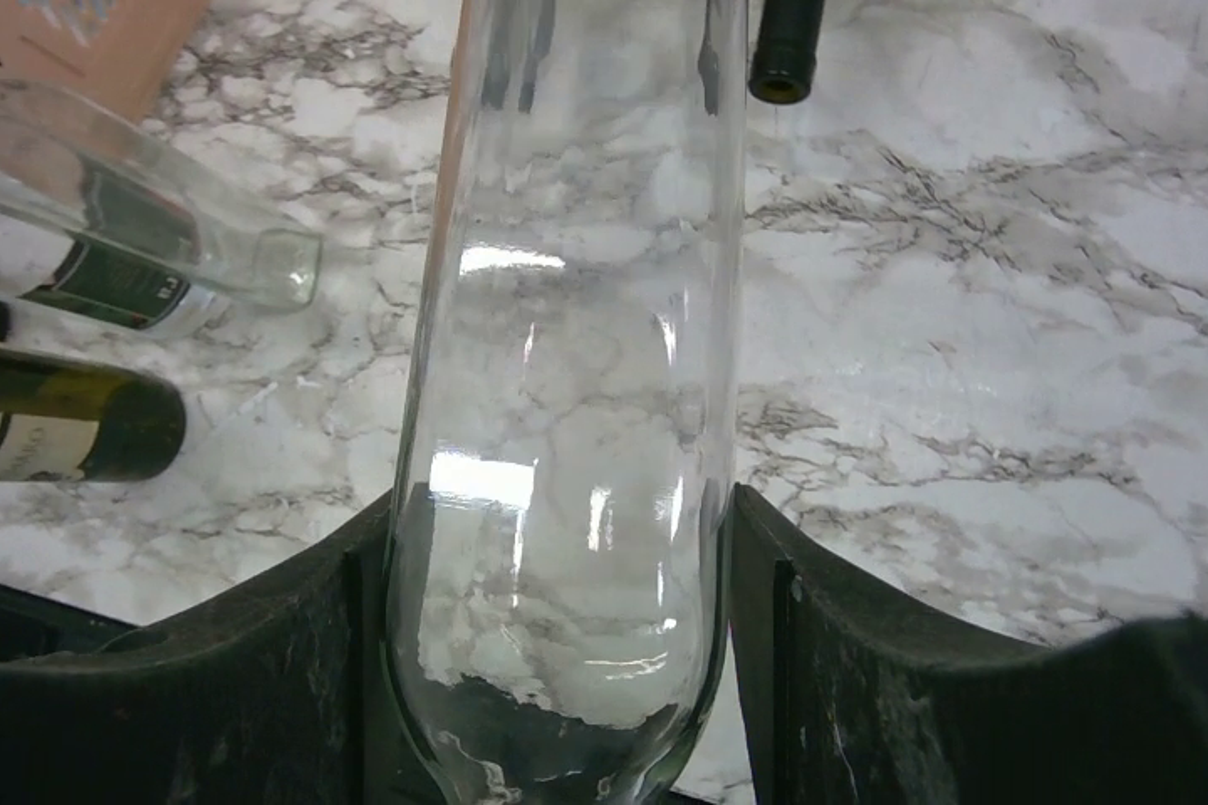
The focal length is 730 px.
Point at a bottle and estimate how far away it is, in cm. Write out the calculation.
Position in the image: (4, 415)
Edges: (35, 479), (37, 355)
Size in pixels = √((37 - 35)² + (479 - 355)²) = 124 px
Actual size ≈ 6.7 cm
Distance from the camera = focal length × actual size / size in pixels = 730 × 6.7 / 124 = 39.4 cm
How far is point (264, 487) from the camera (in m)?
0.459
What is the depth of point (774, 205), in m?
0.407
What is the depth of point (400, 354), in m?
0.448
